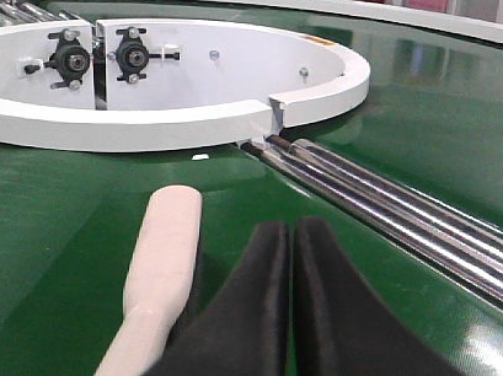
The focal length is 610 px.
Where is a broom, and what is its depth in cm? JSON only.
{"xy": [159, 264], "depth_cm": 34.7}
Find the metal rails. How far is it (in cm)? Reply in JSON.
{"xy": [447, 242], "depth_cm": 50.6}
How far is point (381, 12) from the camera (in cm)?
155.0
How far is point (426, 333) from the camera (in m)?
0.393
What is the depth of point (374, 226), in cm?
52.6
